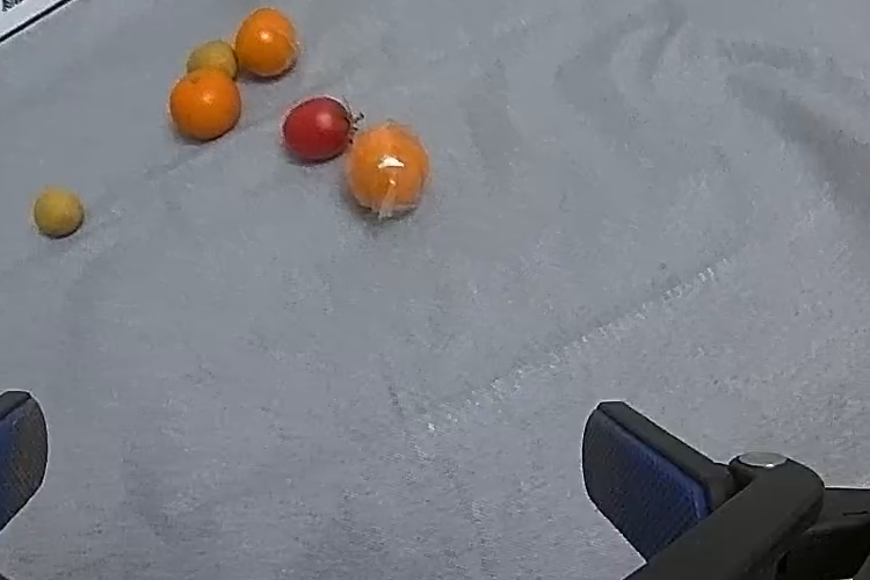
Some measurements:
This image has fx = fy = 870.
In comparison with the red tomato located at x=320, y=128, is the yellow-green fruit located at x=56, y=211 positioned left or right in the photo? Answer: left
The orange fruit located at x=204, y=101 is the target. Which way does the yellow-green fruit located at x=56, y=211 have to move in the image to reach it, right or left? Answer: right
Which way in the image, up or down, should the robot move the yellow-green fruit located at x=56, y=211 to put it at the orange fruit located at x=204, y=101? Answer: up
